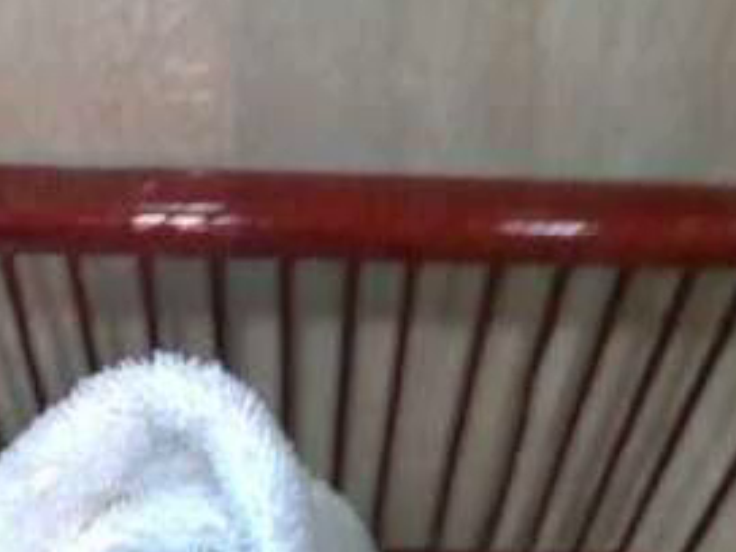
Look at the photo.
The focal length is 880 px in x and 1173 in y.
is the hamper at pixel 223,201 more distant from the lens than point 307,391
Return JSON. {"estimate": false}
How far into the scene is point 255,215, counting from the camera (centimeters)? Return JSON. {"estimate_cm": 21.0}
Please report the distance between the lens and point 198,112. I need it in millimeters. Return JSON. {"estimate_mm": 217}
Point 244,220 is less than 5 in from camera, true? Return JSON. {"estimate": false}
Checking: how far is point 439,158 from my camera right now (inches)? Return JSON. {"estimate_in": 8.9}
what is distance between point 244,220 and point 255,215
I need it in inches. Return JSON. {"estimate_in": 0.1}
